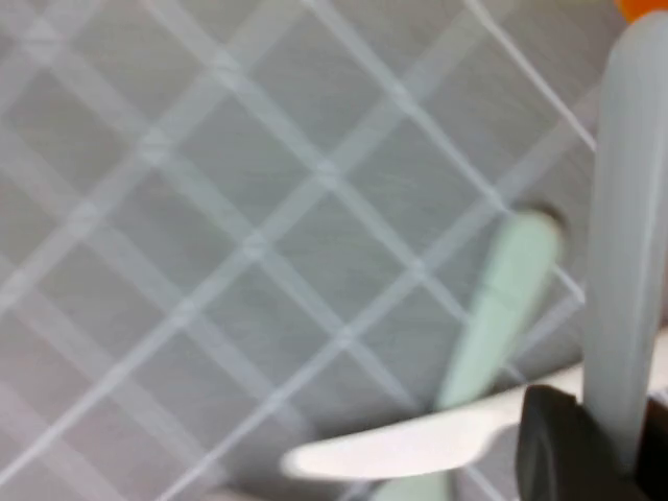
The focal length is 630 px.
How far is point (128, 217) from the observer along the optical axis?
246mm

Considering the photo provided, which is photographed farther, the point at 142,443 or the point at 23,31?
the point at 142,443

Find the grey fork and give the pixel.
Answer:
(626, 231)

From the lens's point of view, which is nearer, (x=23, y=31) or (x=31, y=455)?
(x=23, y=31)

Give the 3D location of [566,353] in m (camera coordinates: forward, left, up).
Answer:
(0.256, -0.094, -0.036)

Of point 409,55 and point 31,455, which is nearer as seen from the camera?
point 409,55

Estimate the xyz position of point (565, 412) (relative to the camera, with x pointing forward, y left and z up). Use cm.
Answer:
(10.2, -3.7, -2.4)

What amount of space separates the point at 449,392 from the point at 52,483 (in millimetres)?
168

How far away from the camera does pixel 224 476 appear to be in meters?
0.26

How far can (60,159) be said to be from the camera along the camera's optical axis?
24.1 centimetres

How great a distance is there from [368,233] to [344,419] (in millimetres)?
77

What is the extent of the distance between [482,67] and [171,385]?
173 millimetres

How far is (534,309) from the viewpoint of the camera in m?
0.25

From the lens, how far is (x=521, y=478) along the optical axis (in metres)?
0.12

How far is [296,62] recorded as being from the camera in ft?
0.77

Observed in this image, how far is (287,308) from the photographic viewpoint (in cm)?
25.2

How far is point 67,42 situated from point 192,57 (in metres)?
0.04

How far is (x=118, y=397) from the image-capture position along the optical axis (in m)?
0.26
